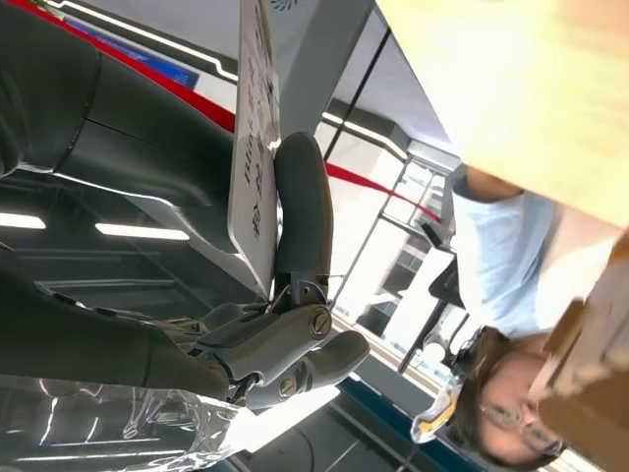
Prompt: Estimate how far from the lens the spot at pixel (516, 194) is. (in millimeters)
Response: 644 mm

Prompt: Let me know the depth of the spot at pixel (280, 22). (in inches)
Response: 40.0 in

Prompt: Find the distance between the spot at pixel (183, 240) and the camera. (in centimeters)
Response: 622.7 cm

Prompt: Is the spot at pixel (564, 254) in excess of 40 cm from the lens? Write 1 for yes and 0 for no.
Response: 1

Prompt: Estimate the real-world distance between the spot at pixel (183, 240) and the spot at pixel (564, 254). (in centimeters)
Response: 602.8 cm

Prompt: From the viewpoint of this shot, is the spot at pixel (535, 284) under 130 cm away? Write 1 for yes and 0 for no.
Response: 1

